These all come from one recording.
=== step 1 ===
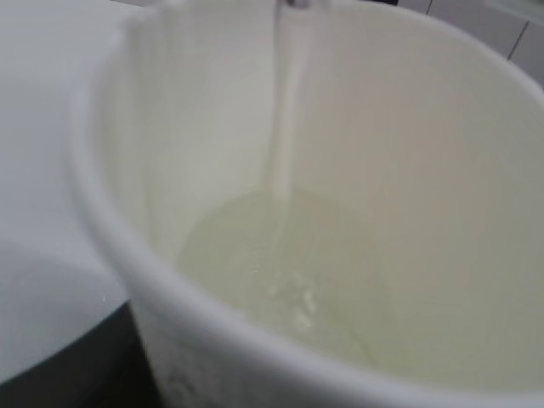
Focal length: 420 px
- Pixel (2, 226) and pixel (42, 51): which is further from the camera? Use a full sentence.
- When pixel (2, 226) and pixel (42, 51) are compared by camera distance, the farther is pixel (42, 51).
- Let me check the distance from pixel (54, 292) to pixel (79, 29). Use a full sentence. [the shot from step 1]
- The Euclidean distance from pixel (54, 292) to pixel (79, 29) measures 10.4 in.
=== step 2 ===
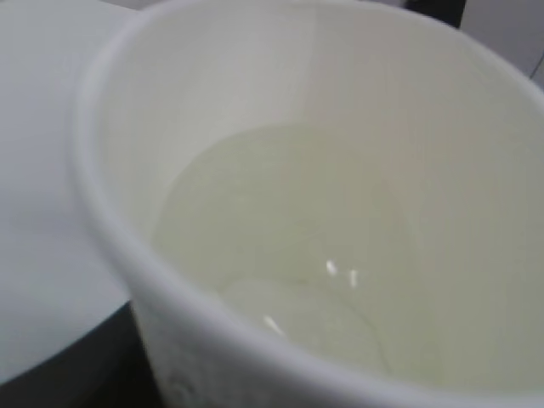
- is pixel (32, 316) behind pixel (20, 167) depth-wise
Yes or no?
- No.
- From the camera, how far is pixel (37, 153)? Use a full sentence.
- From the viewpoint of this photo, pixel (37, 153) is 10.0 in away.
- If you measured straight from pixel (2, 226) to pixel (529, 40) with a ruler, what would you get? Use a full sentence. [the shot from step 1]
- The real-world distance between pixel (2, 226) and pixel (529, 40) is approximately 25.3 in.
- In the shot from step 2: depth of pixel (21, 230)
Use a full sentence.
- From the look of it, pixel (21, 230) is 8.4 in from the camera.
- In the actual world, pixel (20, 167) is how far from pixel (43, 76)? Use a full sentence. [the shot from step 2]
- The 3D distance between pixel (20, 167) and pixel (43, 76) comes to 4.1 in.
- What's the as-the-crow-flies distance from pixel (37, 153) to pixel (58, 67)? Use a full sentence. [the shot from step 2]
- Between pixel (37, 153) and pixel (58, 67), the distance is 4.1 in.
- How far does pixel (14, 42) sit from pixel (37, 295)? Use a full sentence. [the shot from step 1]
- The estimated distance from pixel (14, 42) to pixel (37, 295) is 9.6 in.
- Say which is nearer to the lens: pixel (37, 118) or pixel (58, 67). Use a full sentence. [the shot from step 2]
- Comparing how far pixel (37, 118) and pixel (58, 67) are from the camera, the nearer is pixel (37, 118).
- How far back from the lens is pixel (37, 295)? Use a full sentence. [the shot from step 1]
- Relative to the camera, pixel (37, 295) sits at a depth of 7.4 in.
